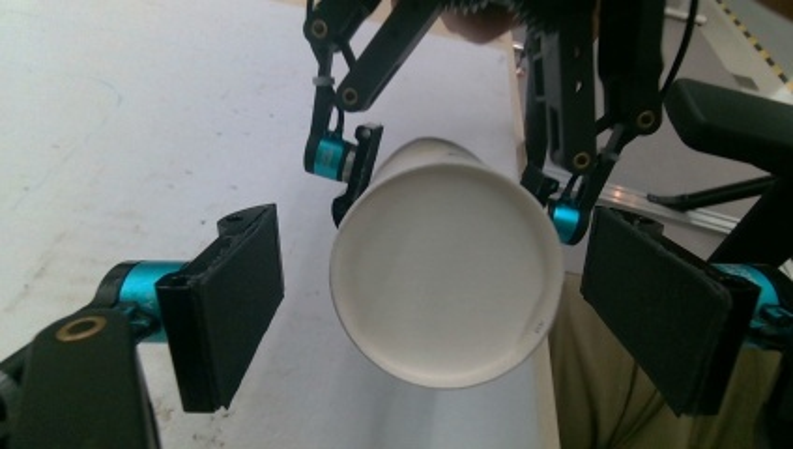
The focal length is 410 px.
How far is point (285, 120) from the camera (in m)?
0.312
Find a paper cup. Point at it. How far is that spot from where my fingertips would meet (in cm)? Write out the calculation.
Where the fingertips would meet: at (431, 251), depth ≈ 11.4 cm
Paper cup: at (447, 275), depth ≈ 9.7 cm
Forward = object depth − fingertip depth = 9.7 − 11.4 = -1.7 cm
Right of the fingertips ≈ 0.3 cm
Down from the fingertips ≈ 0.5 cm
Straight-line distance = √(forward² + right² + down²) = √((-1.7)² + 0.3² + 0.5²) = 1.8 cm
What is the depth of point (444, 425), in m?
0.189
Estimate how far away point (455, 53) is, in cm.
42.3
